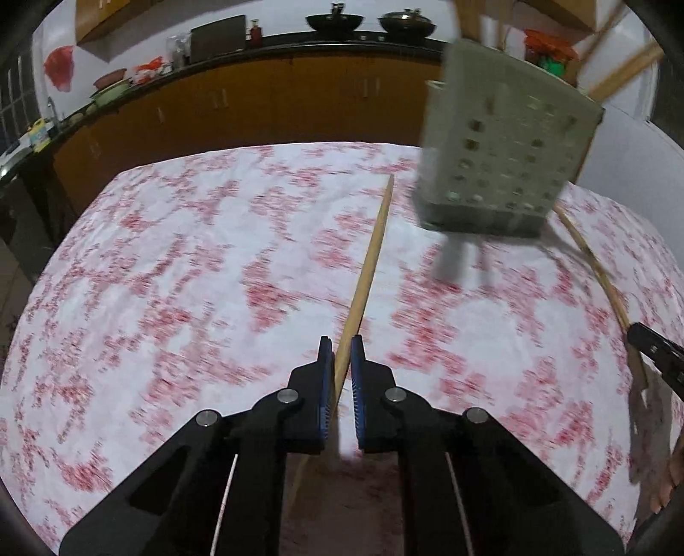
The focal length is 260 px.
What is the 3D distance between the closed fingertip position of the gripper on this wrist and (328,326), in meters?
0.02

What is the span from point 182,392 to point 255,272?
3.50 inches

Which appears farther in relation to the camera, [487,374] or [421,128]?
[421,128]

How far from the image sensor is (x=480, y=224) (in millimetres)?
192

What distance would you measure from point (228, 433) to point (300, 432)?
0.02 meters

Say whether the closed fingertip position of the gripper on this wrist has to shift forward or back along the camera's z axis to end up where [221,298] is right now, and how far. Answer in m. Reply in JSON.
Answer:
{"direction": "forward", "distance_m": 0.022}

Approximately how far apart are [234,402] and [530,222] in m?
0.26

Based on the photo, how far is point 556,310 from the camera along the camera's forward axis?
0.480 feet

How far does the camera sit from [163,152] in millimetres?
1208

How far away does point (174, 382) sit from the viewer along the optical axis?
0.12 metres

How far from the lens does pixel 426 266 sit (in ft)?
0.56

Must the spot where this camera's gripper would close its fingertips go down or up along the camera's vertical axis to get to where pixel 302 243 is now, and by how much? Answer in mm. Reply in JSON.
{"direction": "up", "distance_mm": 59}

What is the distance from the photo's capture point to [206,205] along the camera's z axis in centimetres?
21.5

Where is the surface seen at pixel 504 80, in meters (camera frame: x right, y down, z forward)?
(0.094, -0.113, 0.097)

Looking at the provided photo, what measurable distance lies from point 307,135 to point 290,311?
1.32 m

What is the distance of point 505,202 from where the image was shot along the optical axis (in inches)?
6.79

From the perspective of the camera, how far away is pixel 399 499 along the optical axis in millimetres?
84

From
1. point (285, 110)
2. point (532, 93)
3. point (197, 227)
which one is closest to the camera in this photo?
point (532, 93)

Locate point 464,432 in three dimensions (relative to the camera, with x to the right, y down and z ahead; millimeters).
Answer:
(35, 44, 60)

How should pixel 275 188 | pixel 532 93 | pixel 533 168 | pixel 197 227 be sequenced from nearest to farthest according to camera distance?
pixel 532 93 < pixel 533 168 < pixel 197 227 < pixel 275 188

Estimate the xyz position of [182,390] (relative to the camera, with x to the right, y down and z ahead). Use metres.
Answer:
(-0.085, 0.060, 0.113)

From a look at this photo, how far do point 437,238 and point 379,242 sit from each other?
0.05 meters

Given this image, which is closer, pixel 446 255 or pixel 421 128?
pixel 446 255

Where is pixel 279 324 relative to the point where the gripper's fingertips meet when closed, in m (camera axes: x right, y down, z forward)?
(-0.034, -0.009, 0.012)

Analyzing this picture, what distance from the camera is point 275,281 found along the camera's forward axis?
0.530 ft

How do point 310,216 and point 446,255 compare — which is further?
point 310,216

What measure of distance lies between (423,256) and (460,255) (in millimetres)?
30
